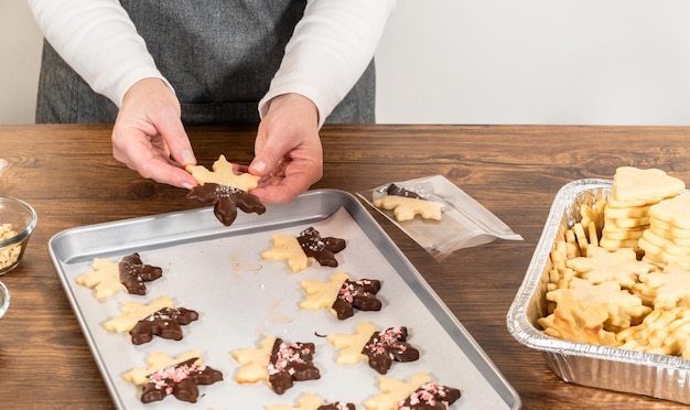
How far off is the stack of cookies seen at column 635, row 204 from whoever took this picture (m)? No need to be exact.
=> Around 1.09 m.
